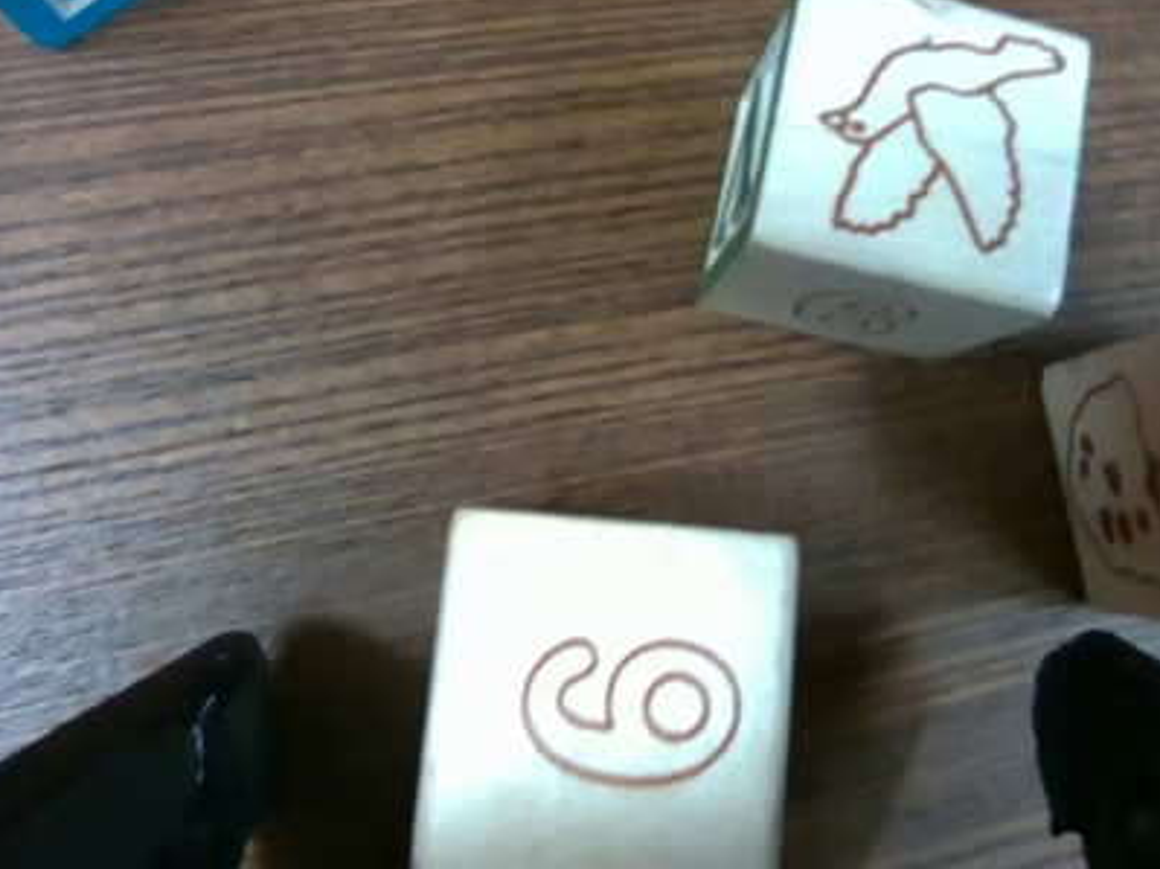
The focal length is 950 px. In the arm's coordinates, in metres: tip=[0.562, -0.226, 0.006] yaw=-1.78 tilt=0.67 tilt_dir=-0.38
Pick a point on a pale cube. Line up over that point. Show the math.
Pale cube: pixel (617, 623)
Going straight down, the gripper lands at: (662, 680)
Offset right in the image ≈ -0.007 m
Offset up in the image ≈ 0.007 m
Image right, in the arm's axes = (cos(yaw), sin(yaw)) = (cos(-1.78), sin(-1.78)) = (-0.208, -0.978)
Image up, in the arm's axes = (-sin(yaw), cos(yaw)) = (0.978, -0.208)
Move = offset right × image right + offset up × image up = -0.007 × (-0.208, -0.978) + 0.007 × (0.978, -0.208) = (0.008, 0.005) m
Target = tip + move = (0.562, -0.226) + (0.008, 0.005) = (0.570, -0.221) m
Distance to move = √(0.008² + 0.005²) = 0.009 m
Lined up to begin with (within 0.02 m)? 0.009 < 0.02, so yes
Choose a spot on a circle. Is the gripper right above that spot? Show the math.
Circle: pixel (856, 315)
Going straight down, the gripper lands at: (662, 680)
Offset right in the image ≈ 0.020 m
Offset up in the image ≈ 0.039 m
Image right, in the arm's axes = (cos(yaw), sin(yaw)) = (cos(-1.78), sin(-1.78)) = (-0.208, -0.978)
Image up, in the arm's axes = (-sin(yaw), cos(yaw)) = (0.978, -0.208)
Move = offset right × image right + offset up × image up = 0.020 × (-0.208, -0.978) + 0.039 × (0.978, -0.208) = (0.034, -0.028) m
Target = tip + move = (0.562, -0.226) + (0.034, -0.028) = (0.596, -0.254) m
Distance to move = √(0.034² + (-0.028)²) = 0.044 m
Lined up (within 0.02 m)? 0.044 ≥ 0.02, so no
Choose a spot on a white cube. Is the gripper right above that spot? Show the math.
White cube: pixel (899, 184)
Going straight down, the gripper lands at: (662, 680)
Offset right in the image ≈ 0.019 m
Offset up in the image ≈ 0.048 m
Image right, in the arm's axes = (cos(yaw), sin(yaw)) = (cos(-1.78), sin(-1.78)) = (-0.208, -0.978)
Image up, in the arm's axes = (-sin(yaw), cos(yaw)) = (0.978, -0.208)
Move = offset right × image right + offset up × image up = 0.019 × (-0.208, -0.978) + 0.048 × (0.978, -0.208) = (0.043, -0.029) m
Target = tip + move = (0.562, -0.226) + (0.043, -0.029) = (0.605, -0.255) m
Distance to move = √(0.043² + (-0.029)²) = 0.052 m
Lined up (within 0.02 m)? 0.052 ≥ 0.02, so no
